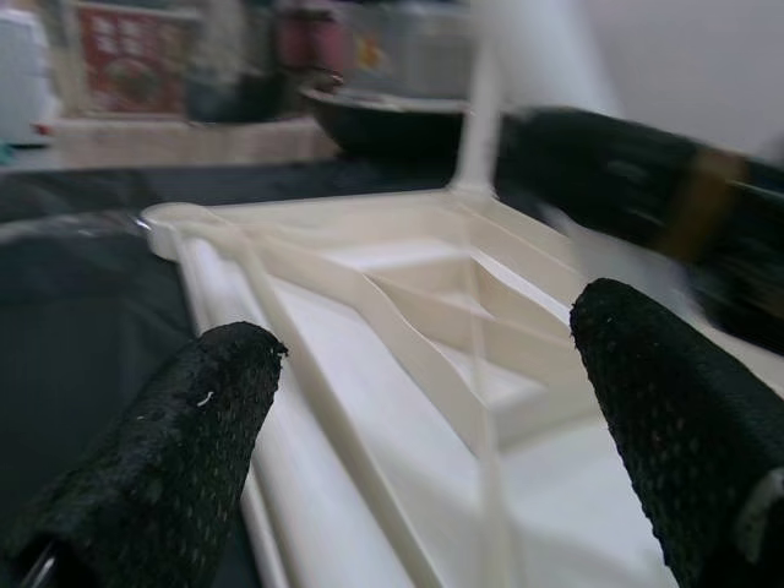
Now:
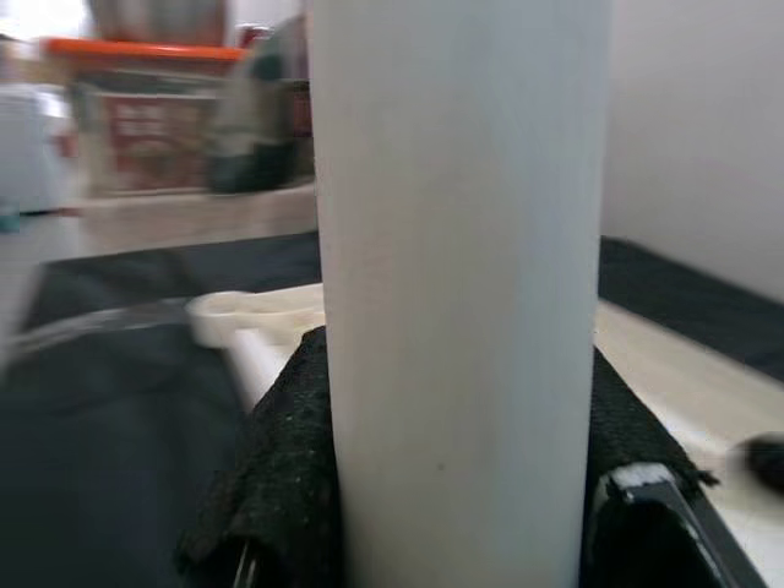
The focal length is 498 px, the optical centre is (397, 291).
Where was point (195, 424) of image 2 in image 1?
[131, 323]
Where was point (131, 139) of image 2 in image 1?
[108, 56]
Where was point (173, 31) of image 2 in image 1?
out of view
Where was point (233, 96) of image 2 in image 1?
[219, 17]
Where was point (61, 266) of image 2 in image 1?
[22, 176]
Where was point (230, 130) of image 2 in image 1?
[214, 55]
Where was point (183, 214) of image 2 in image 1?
[162, 142]
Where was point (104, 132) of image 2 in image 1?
[80, 47]
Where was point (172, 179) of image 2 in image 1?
[152, 103]
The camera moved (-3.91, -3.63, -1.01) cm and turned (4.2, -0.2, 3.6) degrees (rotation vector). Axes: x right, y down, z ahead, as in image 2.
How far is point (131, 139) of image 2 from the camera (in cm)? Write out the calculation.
In image 1: (108, 56)
Lens distortion: small
With the camera's turn undone = (108, 56) rotated by (-4.2, 0.2, -3.6) degrees = (106, 117)
Shift in x = 106 - 131 = -25 px
Pixels from centre = 106 - 397 = -291 px
Depth = (focal length * move right - pixels from centre * move ahead) / shift = (498 * (-3.91) - (-291) * (-1.01)) / (-25) = (-1947.18 - 293.91) / (-25) = -2241.09 / (-25) = 89.6 cm
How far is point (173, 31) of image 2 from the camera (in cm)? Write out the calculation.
In image 1: out of view, so can't triangulate
Estimated depth: about 88.2 cm
